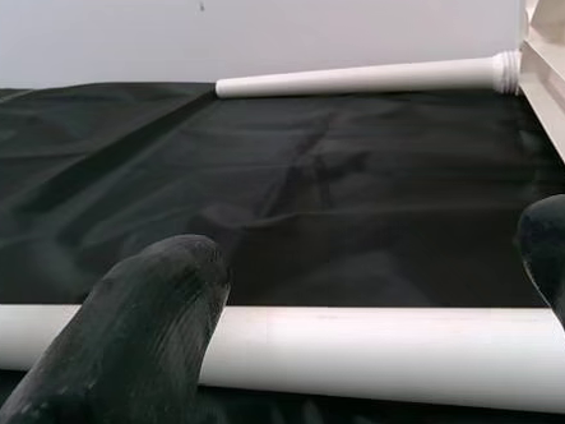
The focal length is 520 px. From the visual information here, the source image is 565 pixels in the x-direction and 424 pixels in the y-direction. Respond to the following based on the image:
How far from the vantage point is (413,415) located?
0.195 m

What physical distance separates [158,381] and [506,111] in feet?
1.706

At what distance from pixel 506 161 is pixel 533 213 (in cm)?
35.1

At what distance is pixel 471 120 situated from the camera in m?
0.505

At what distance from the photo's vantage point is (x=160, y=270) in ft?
0.263

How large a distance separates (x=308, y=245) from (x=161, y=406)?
261mm

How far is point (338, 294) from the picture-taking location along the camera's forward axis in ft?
0.913

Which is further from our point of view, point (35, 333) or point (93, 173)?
point (93, 173)

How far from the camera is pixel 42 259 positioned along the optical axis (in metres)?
0.339

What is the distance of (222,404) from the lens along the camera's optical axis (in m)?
0.209

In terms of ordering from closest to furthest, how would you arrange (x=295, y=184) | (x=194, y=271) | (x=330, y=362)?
(x=194, y=271) → (x=330, y=362) → (x=295, y=184)

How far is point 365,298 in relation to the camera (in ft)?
0.895

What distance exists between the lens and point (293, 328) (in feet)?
0.620

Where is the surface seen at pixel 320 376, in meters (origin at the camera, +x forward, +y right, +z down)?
(0.182, 0.014, 0.057)

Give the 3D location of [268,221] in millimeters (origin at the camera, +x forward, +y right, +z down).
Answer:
(368, -9, 6)

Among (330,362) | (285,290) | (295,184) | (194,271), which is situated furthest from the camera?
(295,184)

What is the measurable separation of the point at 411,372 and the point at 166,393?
11.7 centimetres

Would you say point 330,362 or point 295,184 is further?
point 295,184

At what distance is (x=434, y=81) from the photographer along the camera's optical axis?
0.581 metres

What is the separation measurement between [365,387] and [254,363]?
0.133ft

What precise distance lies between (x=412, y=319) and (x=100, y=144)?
0.449 metres

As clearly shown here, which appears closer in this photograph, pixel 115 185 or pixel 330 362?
pixel 330 362

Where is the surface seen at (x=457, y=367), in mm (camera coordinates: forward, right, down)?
(165, 57, 50)
